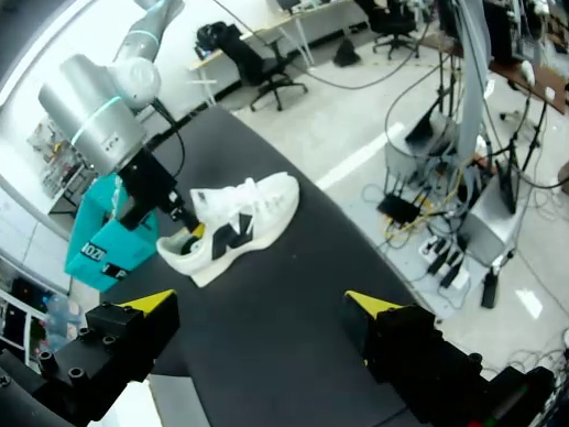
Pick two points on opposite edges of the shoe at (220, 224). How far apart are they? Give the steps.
Real size ~ 27.8 cm
Endpoints: (165, 259), (294, 178)
Size in pixels = sqrt((294 - 165)**2 + (259 - 178)**2) = 152 px
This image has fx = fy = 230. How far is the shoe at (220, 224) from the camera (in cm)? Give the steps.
Distance from the camera = focal length * real size / size in pixels = 230 * 27.8 / 152 = 42.1 cm
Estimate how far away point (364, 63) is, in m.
2.211
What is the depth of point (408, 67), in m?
1.841
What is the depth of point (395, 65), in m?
1.951
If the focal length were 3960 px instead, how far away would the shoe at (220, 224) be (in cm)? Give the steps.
Distance from the camera = focal length * real size / size in pixels = 3960 * 27.8 / 152 = 724.3 cm
